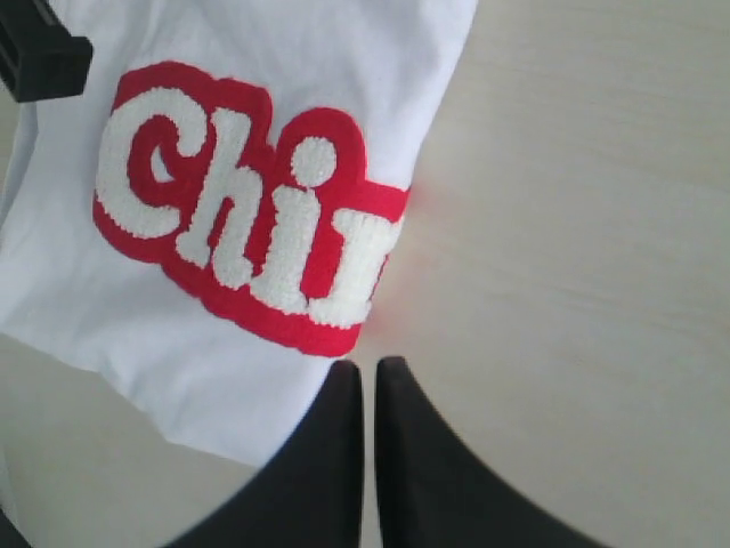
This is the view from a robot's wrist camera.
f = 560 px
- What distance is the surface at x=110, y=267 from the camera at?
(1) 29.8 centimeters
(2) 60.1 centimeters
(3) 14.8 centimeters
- 1
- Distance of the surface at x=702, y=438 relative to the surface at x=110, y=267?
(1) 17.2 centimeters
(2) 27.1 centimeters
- 2
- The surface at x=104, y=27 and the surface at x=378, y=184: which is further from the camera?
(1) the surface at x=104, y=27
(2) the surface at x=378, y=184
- 1
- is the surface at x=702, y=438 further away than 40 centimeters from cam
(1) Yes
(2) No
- 2
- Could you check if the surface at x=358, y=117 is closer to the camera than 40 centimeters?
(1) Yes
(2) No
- 1
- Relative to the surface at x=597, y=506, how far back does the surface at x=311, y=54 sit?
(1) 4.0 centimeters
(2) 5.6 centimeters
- 1
